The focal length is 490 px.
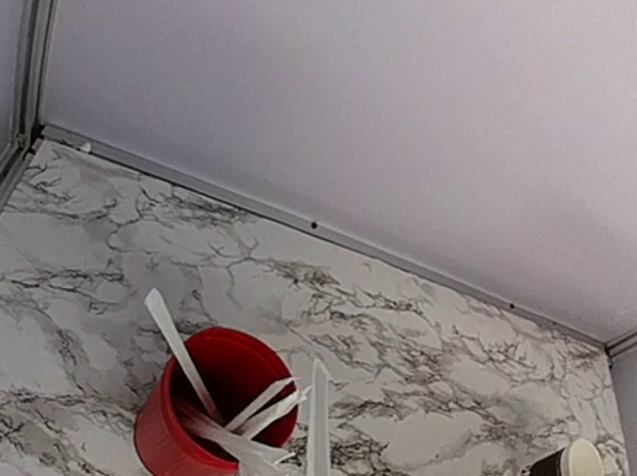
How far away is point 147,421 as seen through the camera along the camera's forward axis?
0.377 m

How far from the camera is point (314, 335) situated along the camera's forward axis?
0.598 meters

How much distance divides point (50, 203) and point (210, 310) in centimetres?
23.2

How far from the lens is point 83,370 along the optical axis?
0.437 meters

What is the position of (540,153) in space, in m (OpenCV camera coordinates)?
(0.293, -0.115, 0.603)

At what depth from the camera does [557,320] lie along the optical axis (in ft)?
2.944

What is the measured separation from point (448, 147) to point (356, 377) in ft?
1.029

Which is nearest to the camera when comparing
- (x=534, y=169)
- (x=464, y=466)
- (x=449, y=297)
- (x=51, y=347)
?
(x=51, y=347)

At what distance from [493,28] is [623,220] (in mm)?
406

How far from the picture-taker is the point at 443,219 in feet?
2.329

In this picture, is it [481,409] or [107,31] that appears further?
[481,409]

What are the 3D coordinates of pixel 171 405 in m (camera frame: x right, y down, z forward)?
(-0.112, 0.126, 0.346)

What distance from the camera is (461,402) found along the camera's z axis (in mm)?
648

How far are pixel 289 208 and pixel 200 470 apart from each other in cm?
43.0

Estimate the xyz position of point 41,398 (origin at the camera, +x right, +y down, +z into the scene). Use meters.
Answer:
(-0.265, 0.150, 0.401)

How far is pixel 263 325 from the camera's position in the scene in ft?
1.870

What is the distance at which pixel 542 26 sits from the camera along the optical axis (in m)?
0.471

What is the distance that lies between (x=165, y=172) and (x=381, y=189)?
295 mm

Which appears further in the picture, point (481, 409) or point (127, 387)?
point (481, 409)

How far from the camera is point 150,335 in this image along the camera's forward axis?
1.623 feet

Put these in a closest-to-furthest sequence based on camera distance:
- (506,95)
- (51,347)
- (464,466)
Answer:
1. (51,347)
2. (506,95)
3. (464,466)

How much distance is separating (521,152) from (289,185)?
317 millimetres

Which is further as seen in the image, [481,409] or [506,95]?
[481,409]
